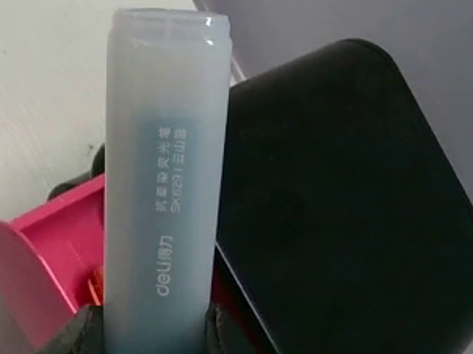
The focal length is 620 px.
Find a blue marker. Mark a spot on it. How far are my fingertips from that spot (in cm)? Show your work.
Where the fingertips would meet: pixel (154, 320), depth ≈ 14.9 cm
Blue marker: pixel (168, 55), depth ≈ 11.1 cm
Ahead = object depth − fingertip depth = 11.1 − 14.9 = -3.8 cm
Right of the fingertips ≈ 0.4 cm
Down from the fingertips ≈ -5.2 cm
Distance = √(ahead² + right² + down²) = √((-3.8)² + 0.4² + (-5.2)²) = 6.5 cm
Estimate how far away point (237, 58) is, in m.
0.574
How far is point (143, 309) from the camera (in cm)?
13.0
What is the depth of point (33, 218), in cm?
23.0
